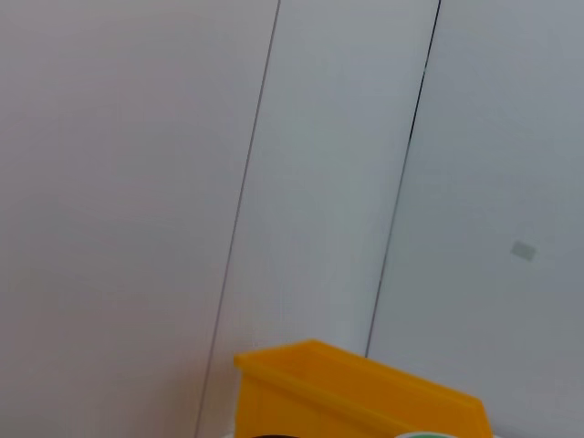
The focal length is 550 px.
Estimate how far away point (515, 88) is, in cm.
81.2
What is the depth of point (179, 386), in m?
0.530
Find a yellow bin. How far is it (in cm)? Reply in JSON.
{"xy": [357, 393], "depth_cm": 56.7}
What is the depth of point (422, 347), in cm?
87.4
